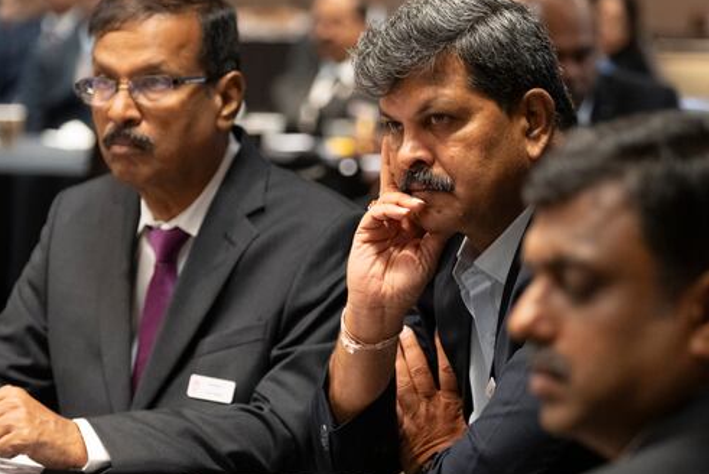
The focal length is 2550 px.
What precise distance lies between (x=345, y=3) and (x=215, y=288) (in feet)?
31.9

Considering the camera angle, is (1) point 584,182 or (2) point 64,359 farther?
(2) point 64,359

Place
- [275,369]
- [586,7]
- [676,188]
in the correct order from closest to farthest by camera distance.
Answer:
[676,188], [275,369], [586,7]

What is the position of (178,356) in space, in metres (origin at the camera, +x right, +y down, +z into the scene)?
(-0.34, 0.23, 4.91)

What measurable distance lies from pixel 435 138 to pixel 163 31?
1.28 metres

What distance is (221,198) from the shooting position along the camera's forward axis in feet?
17.2

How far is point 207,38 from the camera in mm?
5390

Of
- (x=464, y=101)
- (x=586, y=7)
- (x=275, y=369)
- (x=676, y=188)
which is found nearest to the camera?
(x=676, y=188)

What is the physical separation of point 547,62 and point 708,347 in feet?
6.22

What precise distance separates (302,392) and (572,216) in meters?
2.36

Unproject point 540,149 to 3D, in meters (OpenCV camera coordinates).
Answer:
(0.31, -0.14, 4.19)

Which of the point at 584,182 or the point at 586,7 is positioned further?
the point at 586,7

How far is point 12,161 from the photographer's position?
11.3 meters

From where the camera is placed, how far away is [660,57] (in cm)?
1848

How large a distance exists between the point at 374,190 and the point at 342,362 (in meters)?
6.03

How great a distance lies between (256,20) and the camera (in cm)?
2097

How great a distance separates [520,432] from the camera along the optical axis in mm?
3655

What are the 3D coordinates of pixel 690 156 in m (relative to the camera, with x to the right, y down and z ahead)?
(0.32, -0.08, 2.41)

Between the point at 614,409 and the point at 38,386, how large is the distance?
10.0 ft

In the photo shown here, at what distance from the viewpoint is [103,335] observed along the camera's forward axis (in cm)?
507

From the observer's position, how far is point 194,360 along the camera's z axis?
4.93m

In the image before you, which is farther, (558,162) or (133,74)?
(133,74)

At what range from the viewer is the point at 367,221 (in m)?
4.36
